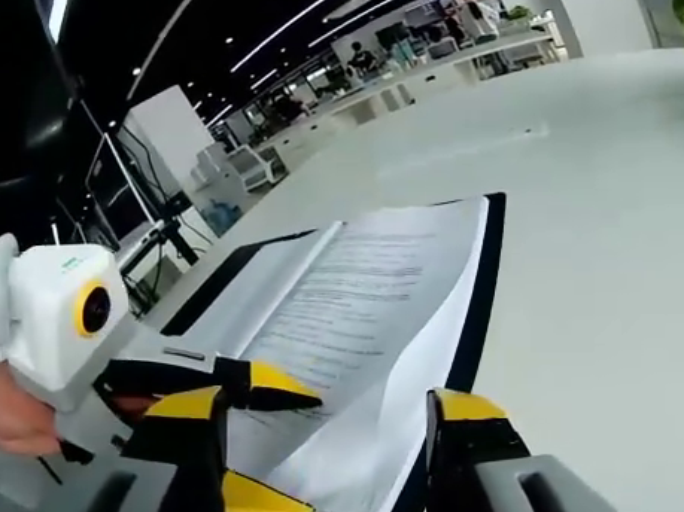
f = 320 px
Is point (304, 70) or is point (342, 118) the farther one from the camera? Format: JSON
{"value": "point (304, 70)"}
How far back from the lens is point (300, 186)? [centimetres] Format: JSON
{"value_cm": 74.8}
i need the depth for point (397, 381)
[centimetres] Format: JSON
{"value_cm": 16.9}
